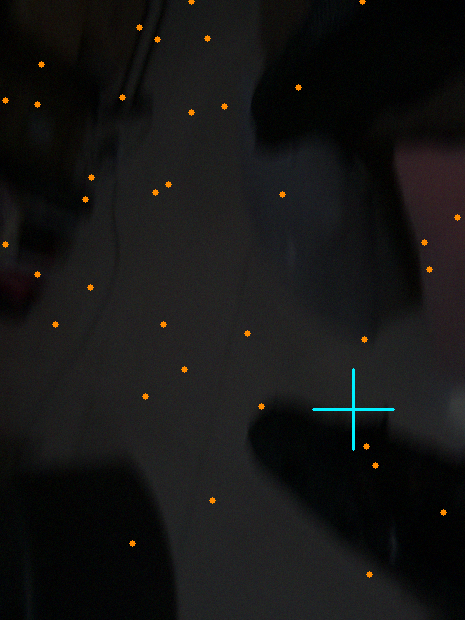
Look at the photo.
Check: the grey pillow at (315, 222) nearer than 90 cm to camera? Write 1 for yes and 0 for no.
1
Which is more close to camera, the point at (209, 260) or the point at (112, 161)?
The point at (209, 260)
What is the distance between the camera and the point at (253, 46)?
Approx. 110.8 cm
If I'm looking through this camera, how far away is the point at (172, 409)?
Approx. 103.2 cm
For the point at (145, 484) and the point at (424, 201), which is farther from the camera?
The point at (145, 484)
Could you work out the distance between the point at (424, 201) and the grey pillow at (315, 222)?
Approx. 10.6 cm
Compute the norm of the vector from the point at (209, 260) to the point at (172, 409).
Approx. 40.5 cm
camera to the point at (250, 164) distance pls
Approx. 50.9 cm
